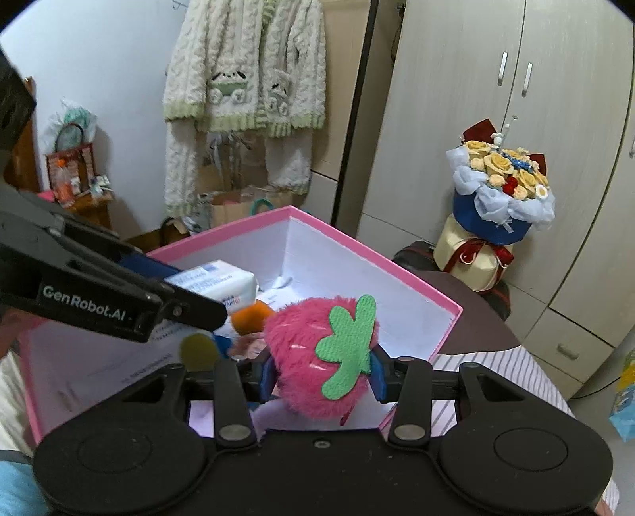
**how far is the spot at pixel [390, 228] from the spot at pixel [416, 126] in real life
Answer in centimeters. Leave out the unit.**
34.3

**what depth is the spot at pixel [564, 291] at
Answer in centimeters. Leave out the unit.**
66.4

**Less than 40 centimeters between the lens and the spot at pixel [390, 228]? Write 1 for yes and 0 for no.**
0

